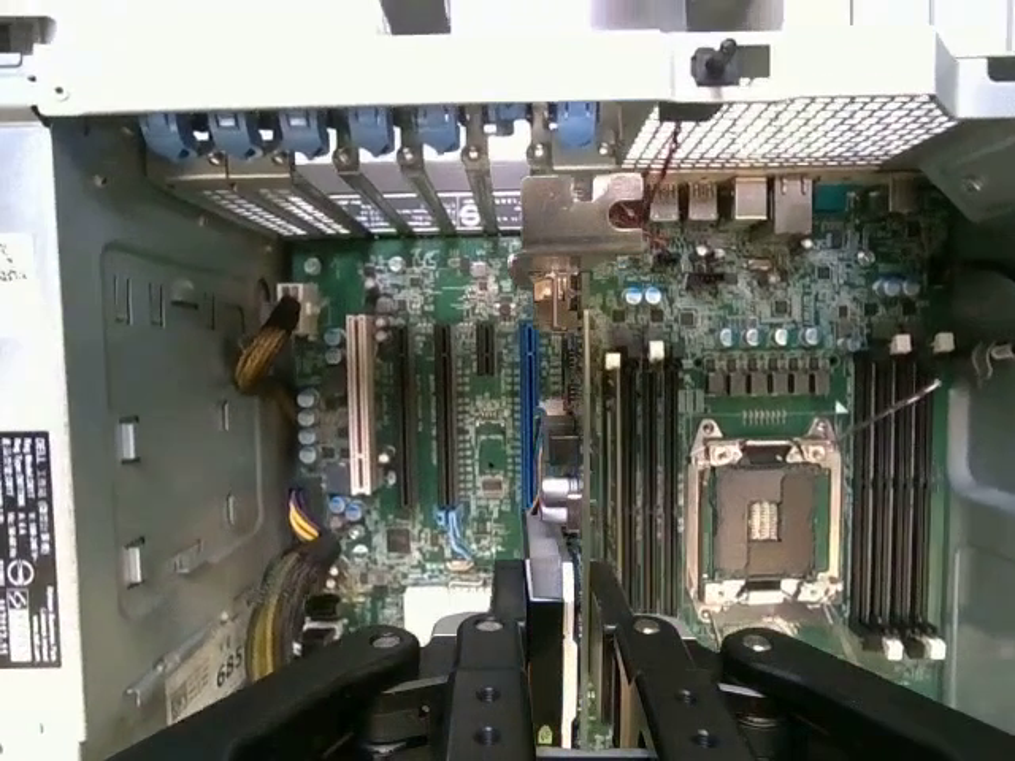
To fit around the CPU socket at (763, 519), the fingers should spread 8 cm.
